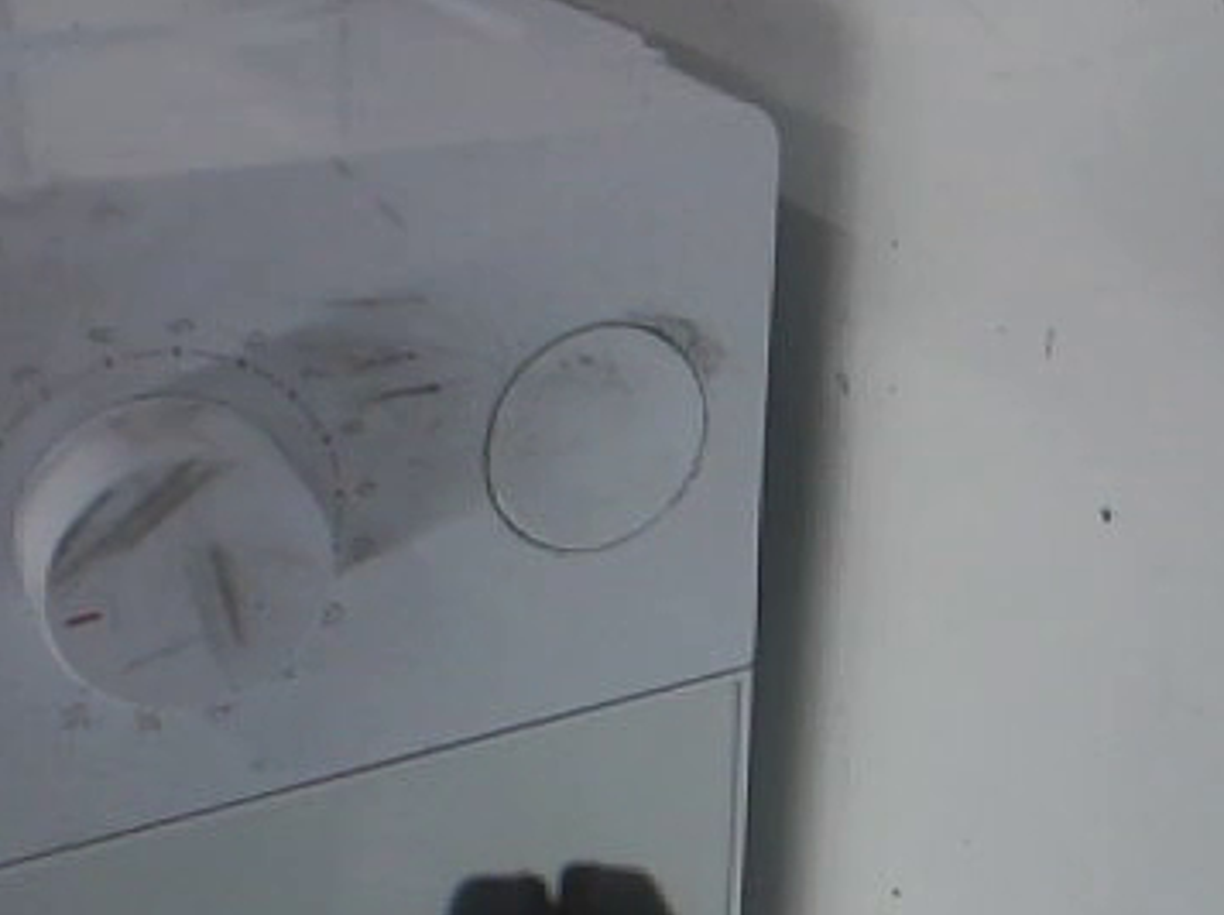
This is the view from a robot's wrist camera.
The round button is how far from the camera? (in cm)
Answer:
24.4 centimetres
How wide is the round button where the fingers would close on it? (in cm)
Answer:
3.4 centimetres
